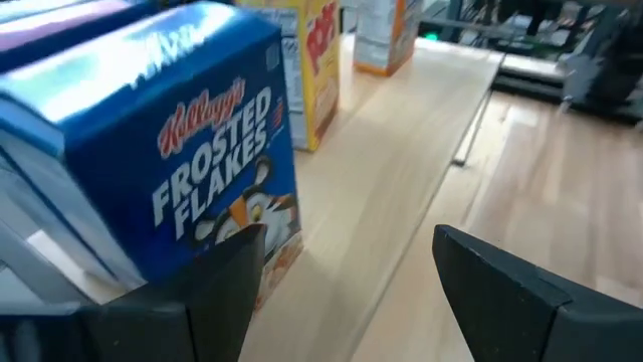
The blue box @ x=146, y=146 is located 2.7 inches from the end effector's fingertips.
